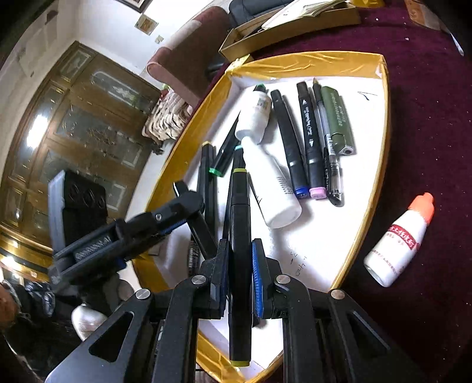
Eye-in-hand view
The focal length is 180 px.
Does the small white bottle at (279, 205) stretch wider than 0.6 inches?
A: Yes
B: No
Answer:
A
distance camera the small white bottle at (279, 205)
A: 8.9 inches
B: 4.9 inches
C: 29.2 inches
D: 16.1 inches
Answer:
B
